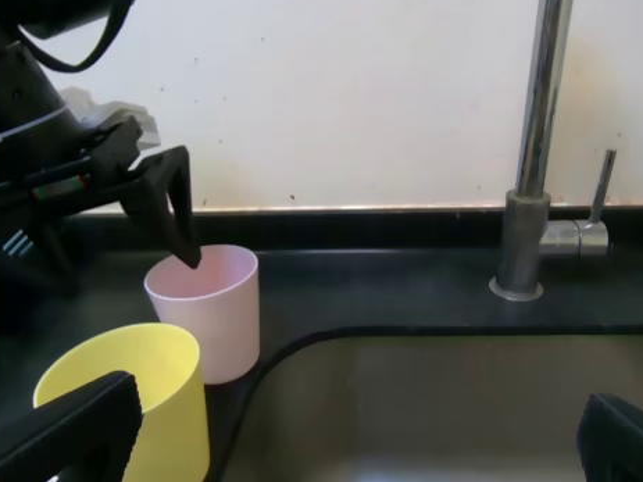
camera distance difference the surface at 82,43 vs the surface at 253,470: 0.166 m
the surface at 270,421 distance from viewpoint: 0.338 m
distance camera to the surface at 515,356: 0.372 m
